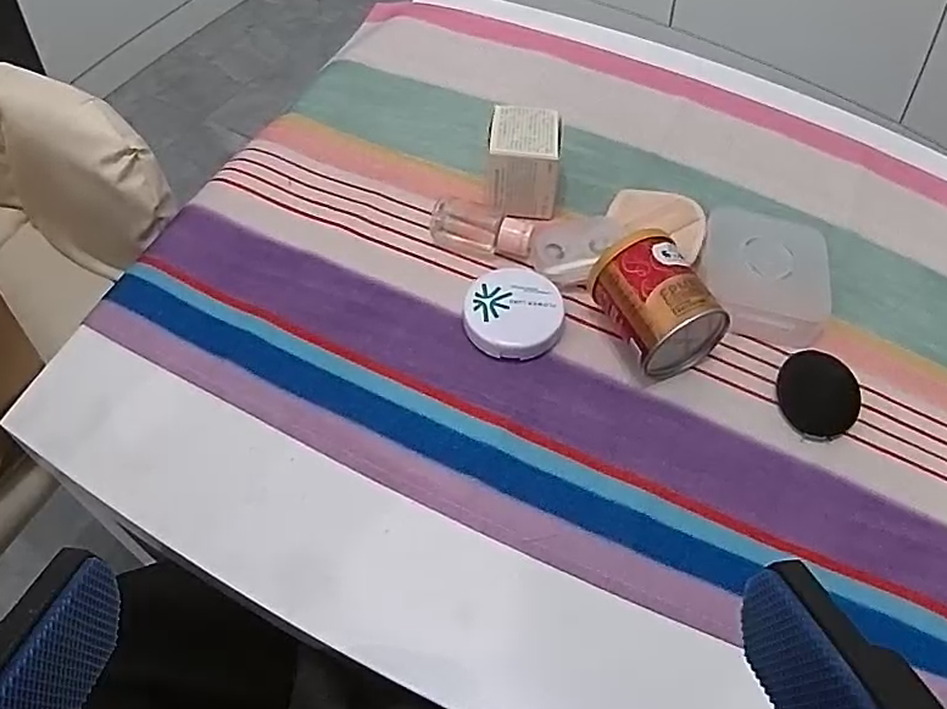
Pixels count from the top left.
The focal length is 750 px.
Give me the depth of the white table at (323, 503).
36.9 cm.

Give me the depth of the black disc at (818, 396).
38.1 cm.

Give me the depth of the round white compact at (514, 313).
41.2 cm.

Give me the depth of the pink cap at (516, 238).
44.3 cm.

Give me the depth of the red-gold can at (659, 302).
36.9 cm.

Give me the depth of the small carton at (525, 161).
43.9 cm.

